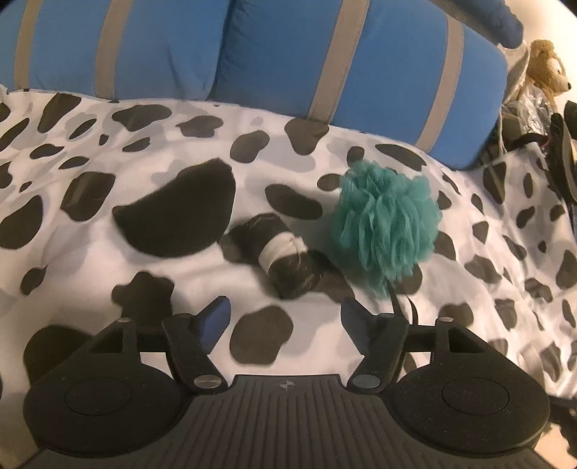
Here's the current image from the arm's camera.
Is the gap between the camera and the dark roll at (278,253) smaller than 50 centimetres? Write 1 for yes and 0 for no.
1

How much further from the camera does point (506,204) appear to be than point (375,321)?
33.4 centimetres.

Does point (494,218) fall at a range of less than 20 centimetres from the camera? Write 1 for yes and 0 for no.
0

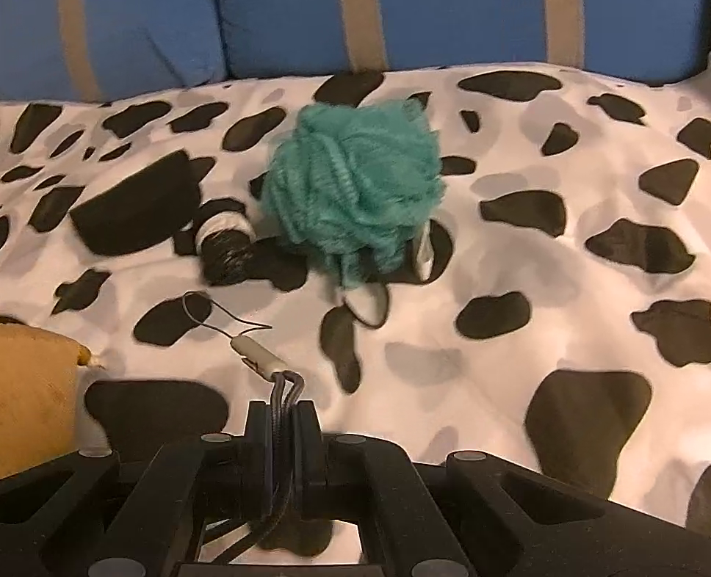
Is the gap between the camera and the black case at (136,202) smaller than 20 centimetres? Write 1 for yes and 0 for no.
0

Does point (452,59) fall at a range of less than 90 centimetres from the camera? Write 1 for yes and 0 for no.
1

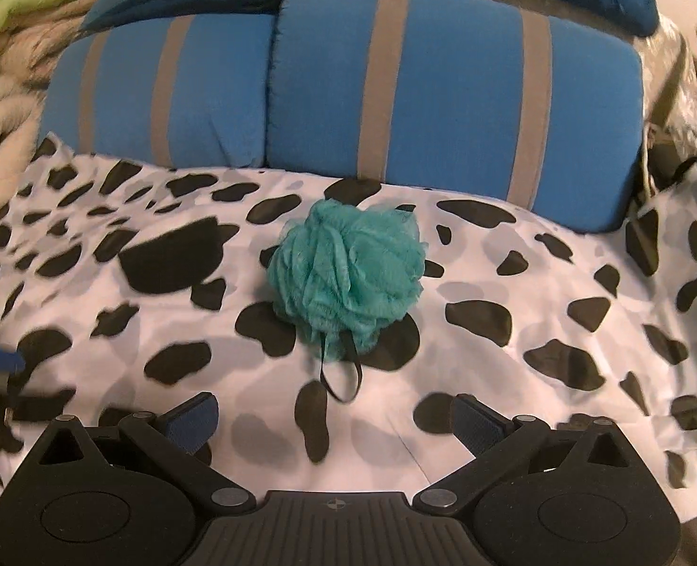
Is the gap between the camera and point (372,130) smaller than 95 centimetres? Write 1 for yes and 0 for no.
1

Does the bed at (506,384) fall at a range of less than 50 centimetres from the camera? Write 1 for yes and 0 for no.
1

